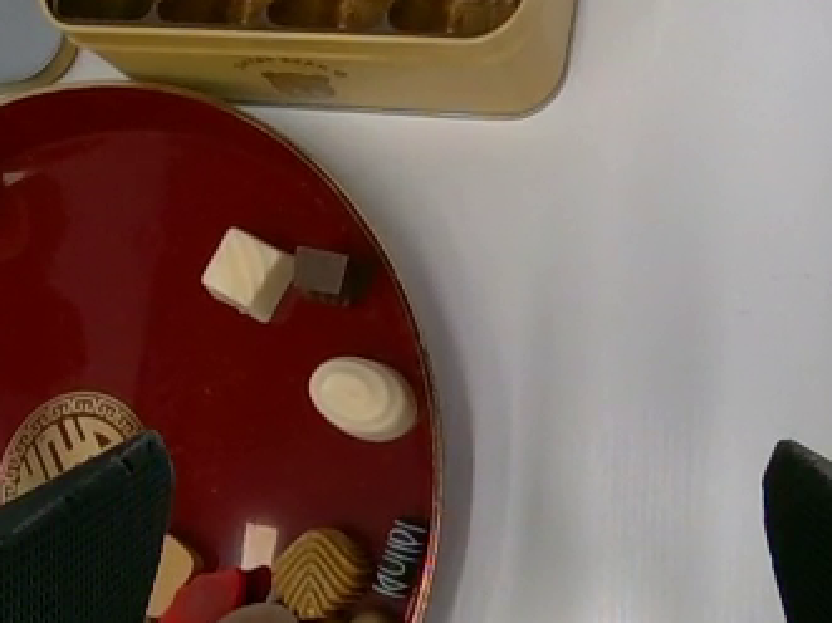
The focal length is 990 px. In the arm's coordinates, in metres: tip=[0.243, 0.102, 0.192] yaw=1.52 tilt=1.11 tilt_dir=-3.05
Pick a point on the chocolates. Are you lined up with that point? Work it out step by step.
Chocolates: at (322, 574)
Spot straight below the gripper: (627, 515)
Offset right in the picture ≈ -0.095 m
Offset up in the picture ≈ -0.019 m
Picture right, in the arm's axes = (cos(yaw), sin(yaw)) = (cos(1.52), sin(1.52)) = (0.051, 0.999)
Picture up, in the arm's axes = (-sin(yaw), cos(yaw)) = (-0.999, 0.051)
Move = offset right * picture right + offset up * picture up = -0.095 * (0.051, 0.999) + (-0.019) * (-0.999, 0.051) = (0.014, -0.096) m
Goal = tip + move = (0.243, 0.102) + (0.014, -0.096) = (0.257, 0.006) m
Length of the move = sqrt(0.014^2 + (-0.096)^2) = 0.097 m
Lined up (within 0.02 m)? 0.097 >= 0.02, so no
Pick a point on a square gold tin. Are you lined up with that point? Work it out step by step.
Square gold tin: at (305, 71)
Spot straight below the gripper: (627, 515)
Offset right in the picture ≈ -0.101 m
Offset up in the picture ≈ 0.150 m
Picture right, in the arm's axes = (cos(yaw), sin(yaw)) = (cos(1.52), sin(1.52)) = (0.051, 0.999)
Picture up, in the arm's axes = (-sin(yaw), cos(yaw)) = (-0.999, 0.051)
Move = offset right * picture right + offset up * picture up = -0.101 * (0.051, 0.999) + 0.150 * (-0.999, 0.051) = (-0.155, -0.093) m
Goal = tip + move = (0.243, 0.102) + (-0.155, -0.093) = (0.088, 0.009) m
Length of the move = sqrt((-0.155)^2 + (-0.093)^2) = 0.181 m
Lined up (within 0.02 m)? 0.181 >= 0.02, so no
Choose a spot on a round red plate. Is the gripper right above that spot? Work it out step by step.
Round red plate: at (54, 307)
Spot straight below the gripper: (627, 515)
Offset right in the picture ≈ -0.220 m
Offset up in the picture ≈ 0.082 m
Picture right, in the arm's axes = (cos(yaw), sin(yaw)) = (cos(1.52), sin(1.52)) = (0.051, 0.999)
Picture up, in the arm's axes = (-sin(yaw), cos(yaw)) = (-0.999, 0.051)
Move = offset right * picture right + offset up * picture up = -0.220 * (0.051, 0.999) + 0.082 * (-0.999, 0.051) = (-0.093, -0.216) m
Goal = tip + move = (0.243, 0.102) + (-0.093, -0.216) = (0.150, -0.114) m
Length of the move = sqrt((-0.093)^2 + (-0.216)^2) = 0.235 m
Lined up (within 0.02 m)? 0.235 >= 0.02, so no
